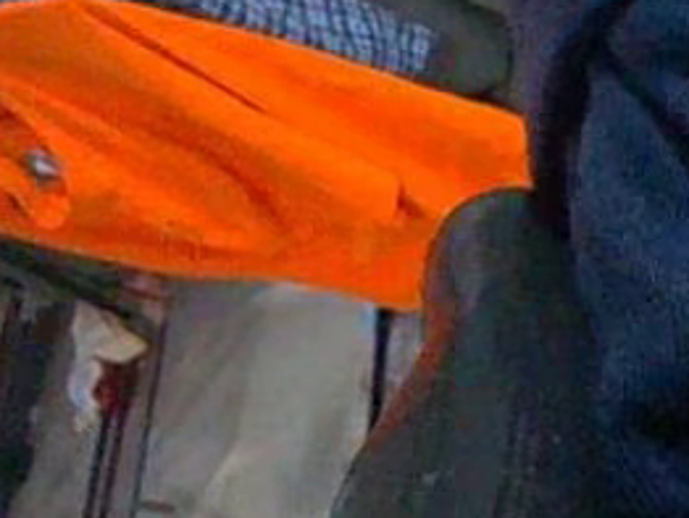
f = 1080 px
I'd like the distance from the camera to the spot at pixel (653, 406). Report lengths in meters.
Roughly 0.069 meters.
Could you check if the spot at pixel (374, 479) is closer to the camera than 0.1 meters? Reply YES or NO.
YES.
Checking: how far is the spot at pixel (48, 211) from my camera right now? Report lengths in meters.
Roughly 0.892 meters.
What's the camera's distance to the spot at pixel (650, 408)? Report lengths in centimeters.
Roughly 6.9 centimeters.
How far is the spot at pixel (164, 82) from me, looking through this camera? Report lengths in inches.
Roughly 30.6 inches.
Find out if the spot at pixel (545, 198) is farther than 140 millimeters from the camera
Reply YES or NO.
NO.
